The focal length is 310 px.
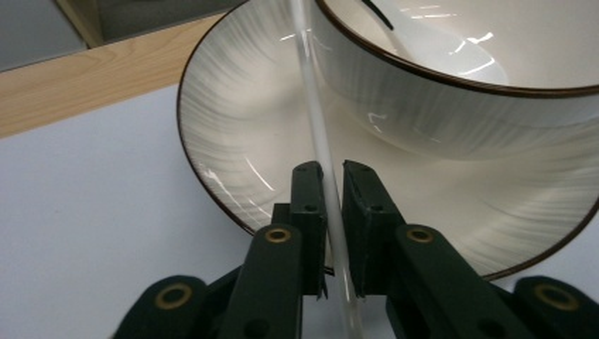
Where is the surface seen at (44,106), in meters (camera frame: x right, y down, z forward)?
(-0.169, -0.042, 0.202)

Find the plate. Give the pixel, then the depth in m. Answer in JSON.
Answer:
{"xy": [233, 120], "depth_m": 0.145}

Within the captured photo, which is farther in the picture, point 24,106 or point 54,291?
point 24,106

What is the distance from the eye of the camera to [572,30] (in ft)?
0.381

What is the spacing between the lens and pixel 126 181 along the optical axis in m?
0.144

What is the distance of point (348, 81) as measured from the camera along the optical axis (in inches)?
3.74

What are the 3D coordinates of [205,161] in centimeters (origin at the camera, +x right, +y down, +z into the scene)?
(-3.5, -0.3, 11.6)

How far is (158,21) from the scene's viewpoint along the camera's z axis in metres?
1.294

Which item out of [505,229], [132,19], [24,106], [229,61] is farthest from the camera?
[132,19]

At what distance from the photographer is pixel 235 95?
0.152 m

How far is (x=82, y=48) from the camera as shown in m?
1.090

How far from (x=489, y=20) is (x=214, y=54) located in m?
0.128

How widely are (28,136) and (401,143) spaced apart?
0.187m

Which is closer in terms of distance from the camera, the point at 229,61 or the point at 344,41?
the point at 344,41

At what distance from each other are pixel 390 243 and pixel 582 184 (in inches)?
3.40

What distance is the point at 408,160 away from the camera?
0.137 metres

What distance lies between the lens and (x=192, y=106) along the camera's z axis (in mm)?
129

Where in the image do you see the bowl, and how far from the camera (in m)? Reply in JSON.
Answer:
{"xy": [452, 106], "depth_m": 0.078}

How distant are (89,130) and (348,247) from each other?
152 mm
